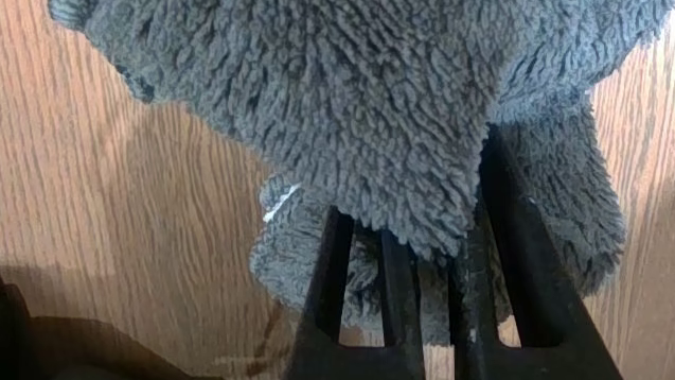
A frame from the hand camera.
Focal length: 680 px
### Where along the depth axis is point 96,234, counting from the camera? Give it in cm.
Roughly 52.1 cm from the viewpoint.

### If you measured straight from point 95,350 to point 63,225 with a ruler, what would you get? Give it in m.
Just about 0.117 m.

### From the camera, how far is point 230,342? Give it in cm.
It's roughly 56.1 cm from the lens.

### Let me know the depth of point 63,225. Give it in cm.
Approximately 52.0 cm.

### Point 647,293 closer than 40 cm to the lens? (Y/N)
N

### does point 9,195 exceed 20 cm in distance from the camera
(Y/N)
Y

